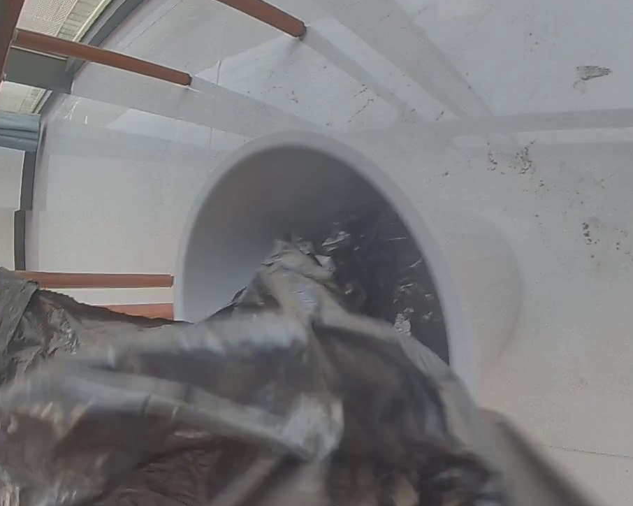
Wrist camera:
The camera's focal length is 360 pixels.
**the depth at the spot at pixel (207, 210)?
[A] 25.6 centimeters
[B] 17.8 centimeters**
A

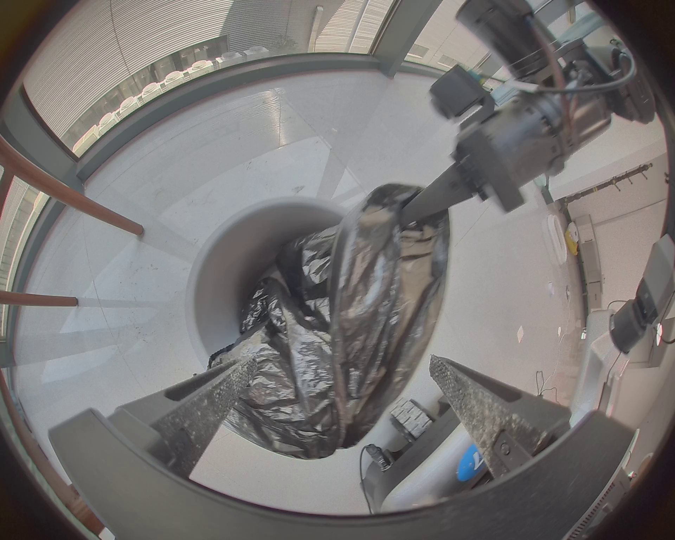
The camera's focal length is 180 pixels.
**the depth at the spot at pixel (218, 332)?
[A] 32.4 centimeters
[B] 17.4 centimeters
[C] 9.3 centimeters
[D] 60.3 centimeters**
B

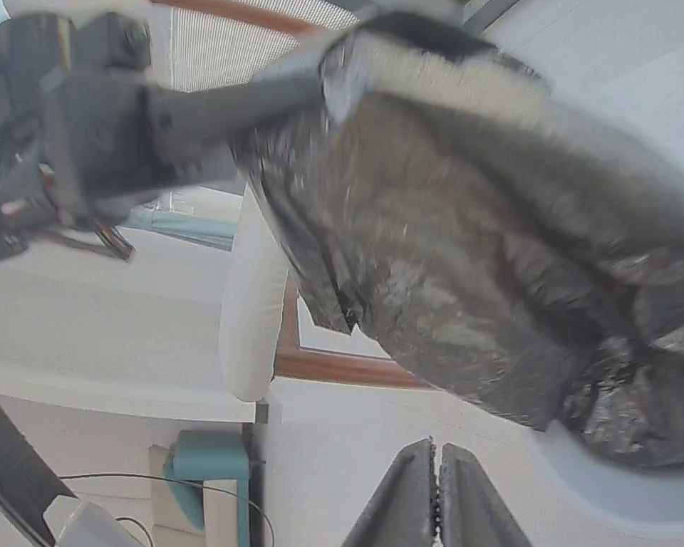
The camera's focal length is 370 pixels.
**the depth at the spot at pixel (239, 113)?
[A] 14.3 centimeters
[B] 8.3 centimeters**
A

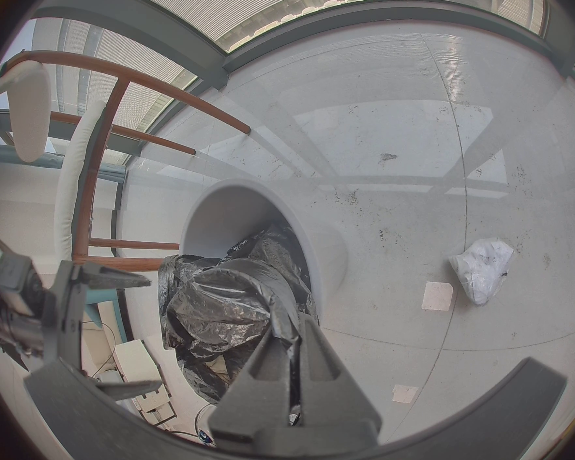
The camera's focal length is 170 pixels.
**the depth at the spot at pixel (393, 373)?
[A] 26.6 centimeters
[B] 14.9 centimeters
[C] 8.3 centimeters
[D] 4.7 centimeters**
A

